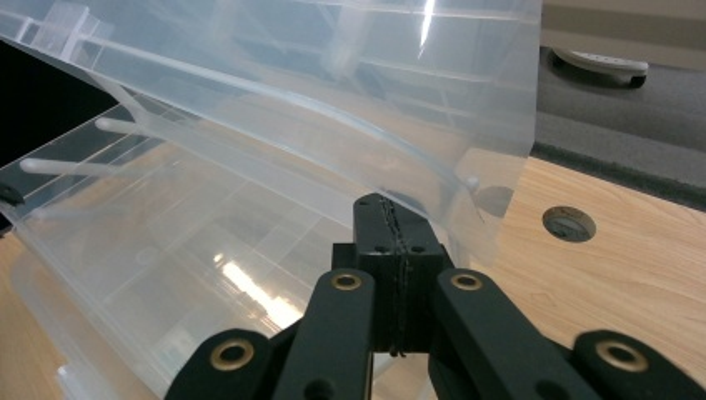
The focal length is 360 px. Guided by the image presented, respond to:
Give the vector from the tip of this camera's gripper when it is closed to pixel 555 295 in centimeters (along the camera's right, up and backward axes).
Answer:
(17.1, -7.6, -20.5)

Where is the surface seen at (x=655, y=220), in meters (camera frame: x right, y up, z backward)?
(0.305, -0.020, -0.360)

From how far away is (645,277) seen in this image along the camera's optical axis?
0.32 meters

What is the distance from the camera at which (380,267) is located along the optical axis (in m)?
0.08

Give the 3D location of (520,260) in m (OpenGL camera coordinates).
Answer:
(0.162, -0.058, -0.346)

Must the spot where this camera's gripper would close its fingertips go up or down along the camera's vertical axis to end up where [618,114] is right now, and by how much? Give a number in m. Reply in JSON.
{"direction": "up", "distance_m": 0.344}

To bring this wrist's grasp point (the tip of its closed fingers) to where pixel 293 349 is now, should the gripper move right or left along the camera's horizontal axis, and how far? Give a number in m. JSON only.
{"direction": "left", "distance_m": 0.018}

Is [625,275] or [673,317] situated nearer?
[673,317]

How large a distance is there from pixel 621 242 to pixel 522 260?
0.328 ft

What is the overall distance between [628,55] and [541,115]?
0.38 meters

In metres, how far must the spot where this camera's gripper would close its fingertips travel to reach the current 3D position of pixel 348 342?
0.06

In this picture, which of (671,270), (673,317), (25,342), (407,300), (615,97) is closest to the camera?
(407,300)

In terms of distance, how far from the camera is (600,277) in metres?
0.33

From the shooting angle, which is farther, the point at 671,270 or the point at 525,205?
the point at 525,205

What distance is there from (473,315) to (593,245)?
0.36 meters

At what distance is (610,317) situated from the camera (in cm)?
29.8

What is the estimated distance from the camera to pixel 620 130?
52.00 inches

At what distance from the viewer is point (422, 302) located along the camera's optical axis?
0.08 m

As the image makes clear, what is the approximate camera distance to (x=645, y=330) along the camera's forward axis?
11.31 inches

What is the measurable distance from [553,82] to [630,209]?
58.02 inches

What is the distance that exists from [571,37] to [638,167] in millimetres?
480

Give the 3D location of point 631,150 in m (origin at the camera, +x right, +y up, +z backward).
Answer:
(0.972, 0.174, -1.241)

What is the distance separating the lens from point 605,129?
4.386ft

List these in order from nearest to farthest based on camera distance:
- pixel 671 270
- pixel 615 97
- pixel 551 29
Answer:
pixel 671 270 < pixel 551 29 < pixel 615 97

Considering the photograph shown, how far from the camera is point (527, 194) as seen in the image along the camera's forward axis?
40.6 centimetres

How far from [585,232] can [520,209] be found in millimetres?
64
